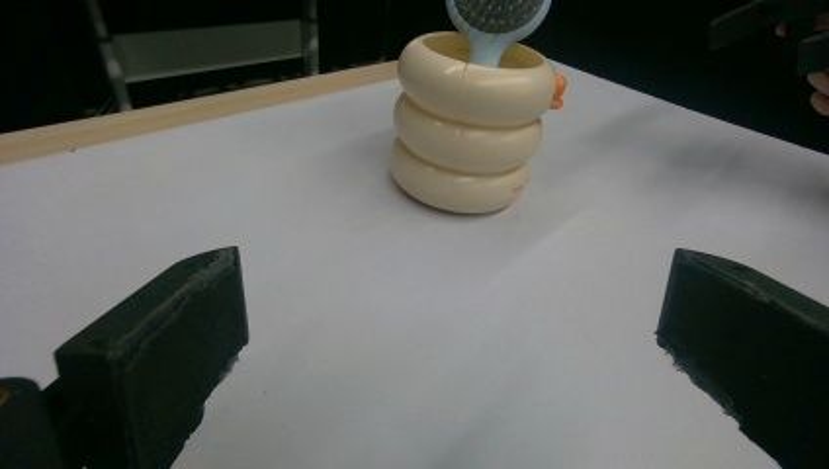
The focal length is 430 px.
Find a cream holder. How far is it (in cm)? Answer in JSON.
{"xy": [470, 106], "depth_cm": 24.5}
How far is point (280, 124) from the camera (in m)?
0.37
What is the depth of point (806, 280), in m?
0.29
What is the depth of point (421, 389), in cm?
19.2
